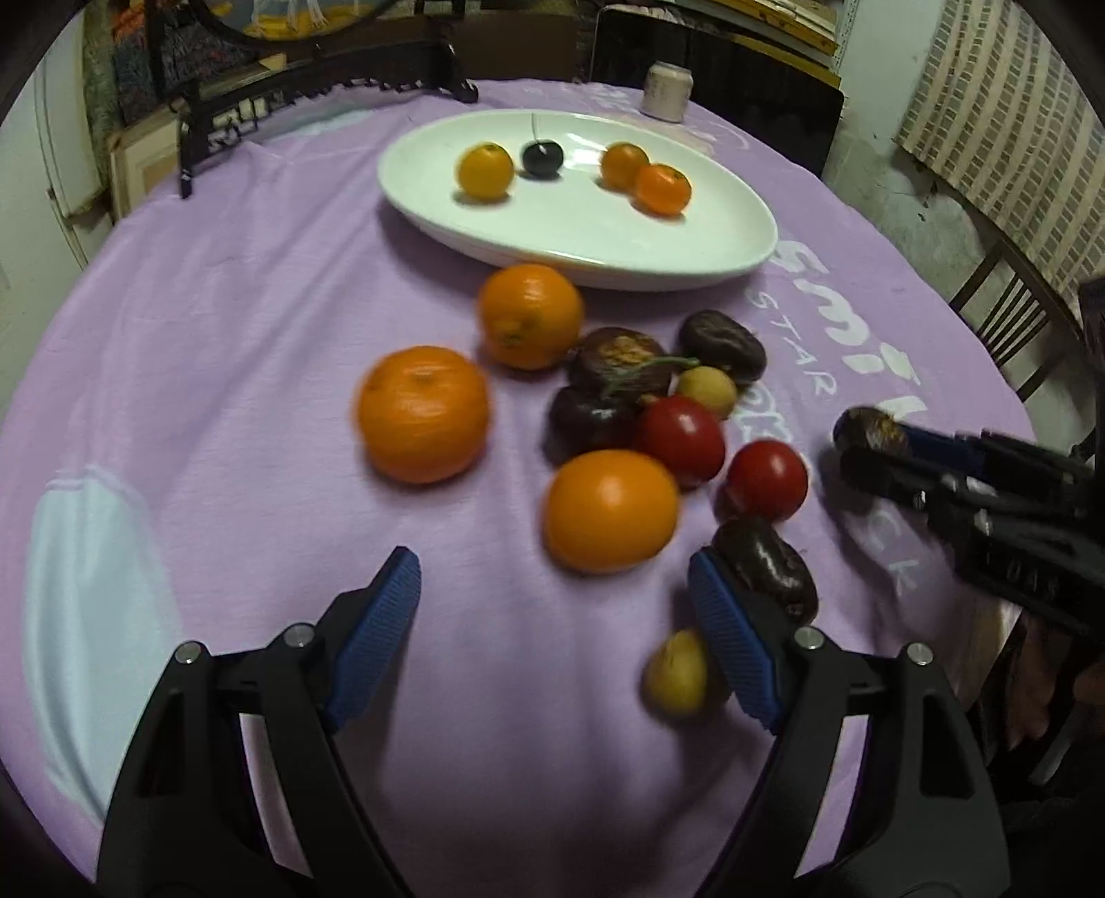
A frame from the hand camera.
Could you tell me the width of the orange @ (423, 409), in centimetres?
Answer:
4.0 cm
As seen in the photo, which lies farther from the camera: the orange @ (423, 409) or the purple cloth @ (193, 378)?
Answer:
the purple cloth
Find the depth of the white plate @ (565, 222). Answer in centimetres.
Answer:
22.9 cm
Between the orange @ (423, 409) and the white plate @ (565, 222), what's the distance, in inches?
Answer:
6.7 in
